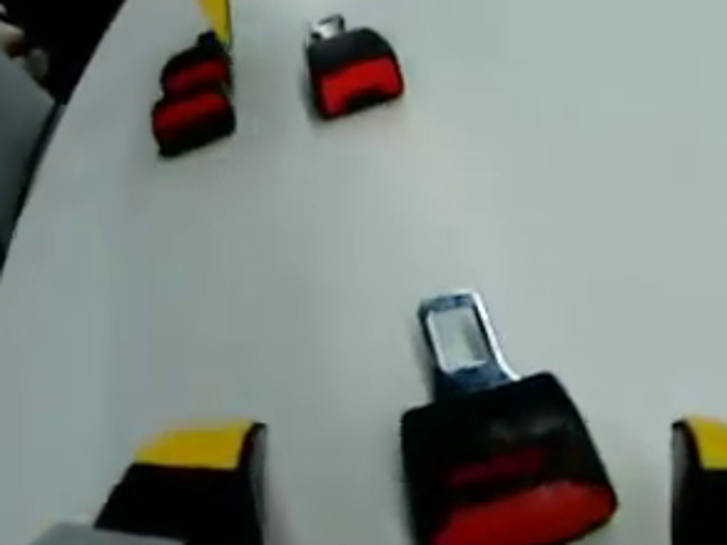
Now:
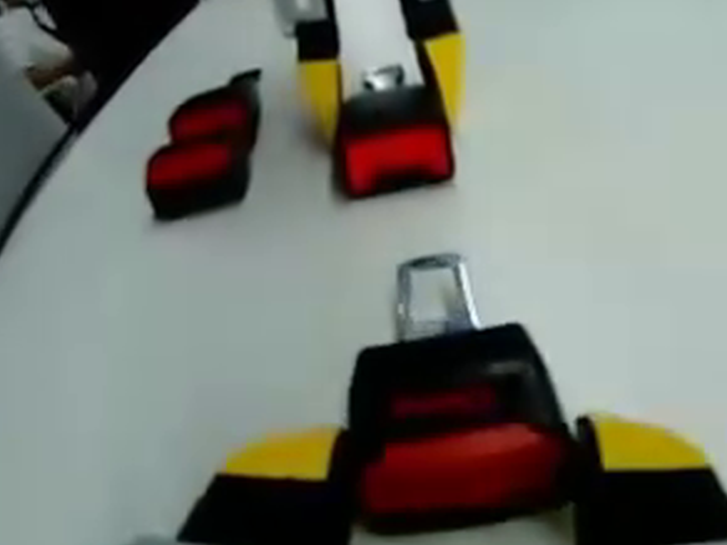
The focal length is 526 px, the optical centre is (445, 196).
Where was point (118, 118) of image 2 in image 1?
[97, 84]
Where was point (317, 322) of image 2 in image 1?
[309, 210]
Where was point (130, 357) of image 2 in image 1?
[165, 261]
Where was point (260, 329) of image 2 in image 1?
[266, 222]
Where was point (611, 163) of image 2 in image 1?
[523, 77]
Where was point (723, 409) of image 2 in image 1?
[606, 240]
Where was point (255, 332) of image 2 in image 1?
[262, 224]
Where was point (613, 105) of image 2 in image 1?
[527, 32]
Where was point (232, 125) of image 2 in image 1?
[215, 75]
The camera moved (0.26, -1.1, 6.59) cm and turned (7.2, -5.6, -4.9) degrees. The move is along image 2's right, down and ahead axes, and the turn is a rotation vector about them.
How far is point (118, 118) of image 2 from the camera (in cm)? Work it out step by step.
Match in image 1: (97, 84)
Lens distortion: too large to triangulate
Estimated depth ≈ 38.5 cm
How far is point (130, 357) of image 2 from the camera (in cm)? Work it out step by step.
Match in image 1: (165, 261)
Lens distortion: too large to triangulate
Estimated depth ≈ 16.1 cm
